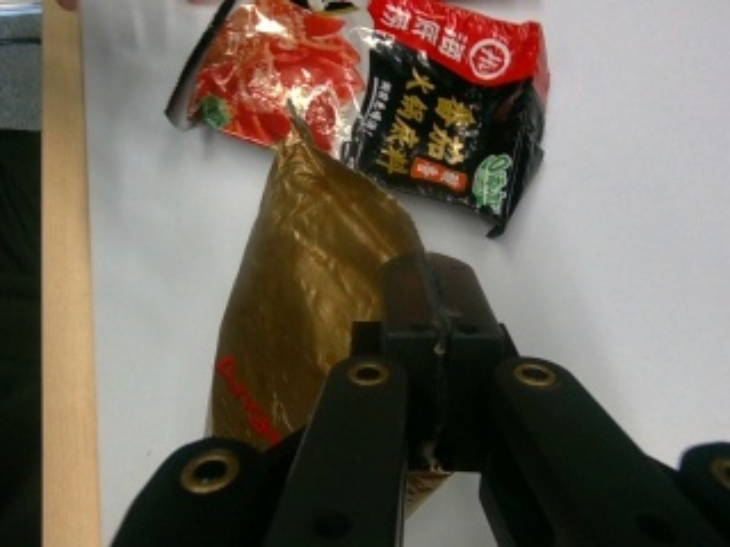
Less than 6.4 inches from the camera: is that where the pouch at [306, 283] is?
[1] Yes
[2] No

1

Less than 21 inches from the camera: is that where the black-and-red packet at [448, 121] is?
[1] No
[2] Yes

2

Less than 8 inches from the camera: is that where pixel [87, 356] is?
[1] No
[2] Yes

1

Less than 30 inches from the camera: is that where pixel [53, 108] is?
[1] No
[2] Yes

2

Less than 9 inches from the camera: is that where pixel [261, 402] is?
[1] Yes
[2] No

1

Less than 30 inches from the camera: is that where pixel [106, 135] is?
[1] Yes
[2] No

1

